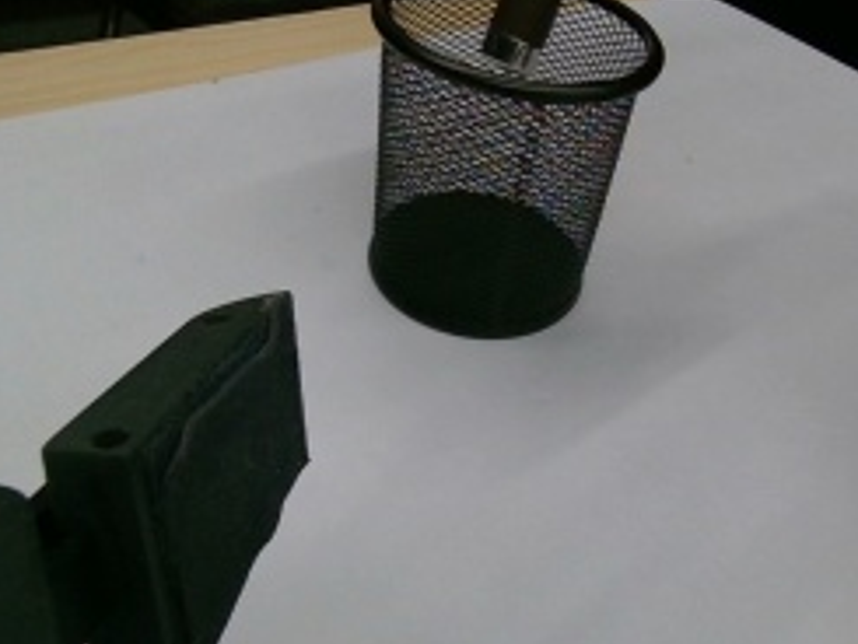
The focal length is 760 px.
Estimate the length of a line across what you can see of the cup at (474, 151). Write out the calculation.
Real size ≈ 7.6 cm
Edge pixels: (381, 150), (619, 154)
Size in the image = √((619 - 381)² + (154 - 150)²) = 238 px
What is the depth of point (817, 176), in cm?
40.6
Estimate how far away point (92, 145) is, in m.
0.31
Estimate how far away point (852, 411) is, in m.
0.28
